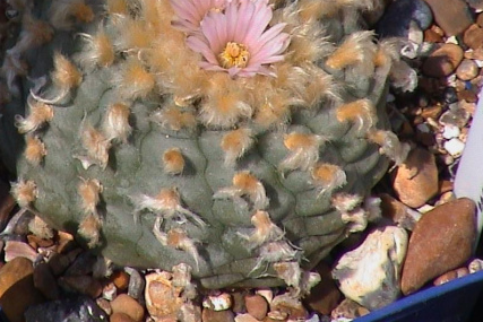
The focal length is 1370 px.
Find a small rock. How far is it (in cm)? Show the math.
Location: (439, 243)
Opposite edges: (403, 293), (472, 200)
Size in the image = √((472 − 403)² + (293 − 200)²) = 116 px
Real size ≈ 3.3 cm
Depth = focal length × real size ÷ size in the image = 1370 × 3.3 ÷ 116 = 39.0 cm
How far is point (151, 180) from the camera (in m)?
0.36
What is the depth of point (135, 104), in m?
0.36
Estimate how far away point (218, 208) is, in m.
0.36
